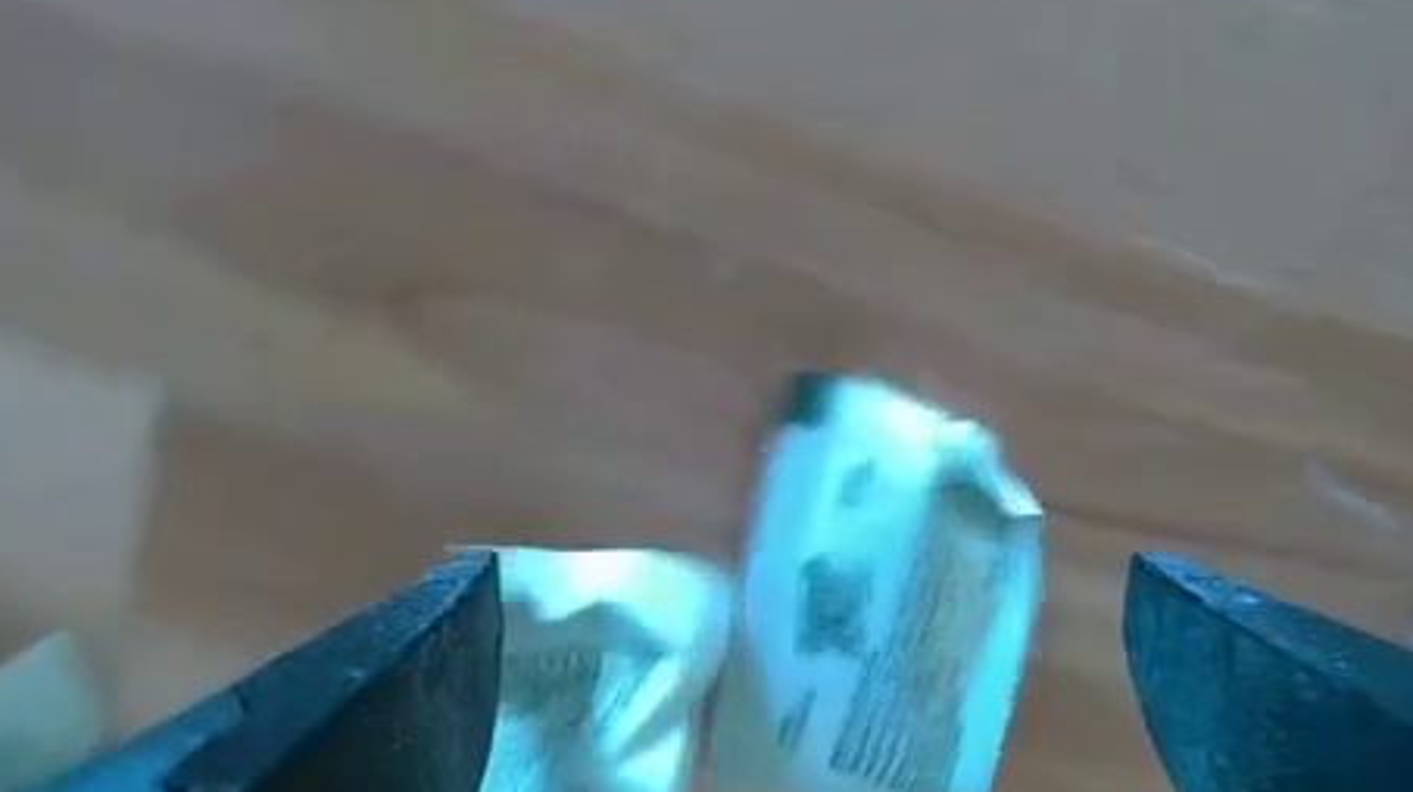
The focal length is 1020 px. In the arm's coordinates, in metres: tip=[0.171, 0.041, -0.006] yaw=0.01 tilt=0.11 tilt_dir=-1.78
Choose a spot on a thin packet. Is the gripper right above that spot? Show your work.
Thin packet: pixel (893, 550)
Where the gripper would land: (828, 547)
Offset right in the image: about 0.008 m
Offset up in the image: about 0.000 m
Image right, in the arm's axes = (cos(yaw), sin(yaw)) = (cos(0.01), sin(0.01)) = (1.000, 0.010)
Image up, in the arm's axes = (-sin(yaw), cos(yaw)) = (-0.010, 1.000)
Move = offset right * image right + offset up * image up = 0.008 * (1.000, 0.010) + 0.000 * (-0.010, 1.000) = (0.008, 0.000) m
Target = tip + move = (0.171, 0.041) + (0.008, 0.000) = (0.179, 0.041) m
Length of the move = sqrt(0.008^2 + 0.000^2) = 0.008 m
Lined up (within 0.02 m)? 0.008 < 0.02, so yes
